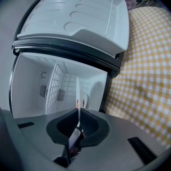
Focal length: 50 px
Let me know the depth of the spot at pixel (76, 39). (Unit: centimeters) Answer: roughly 10.2cm
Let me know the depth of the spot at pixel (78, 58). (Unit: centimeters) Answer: roughly 16.2cm
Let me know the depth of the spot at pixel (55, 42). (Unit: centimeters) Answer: roughly 9.4cm
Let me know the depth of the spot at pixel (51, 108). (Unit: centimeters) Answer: roughly 24.4cm
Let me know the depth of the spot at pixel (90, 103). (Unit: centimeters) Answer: roughly 26.1cm
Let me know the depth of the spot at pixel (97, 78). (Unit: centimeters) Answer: roughly 24.8cm
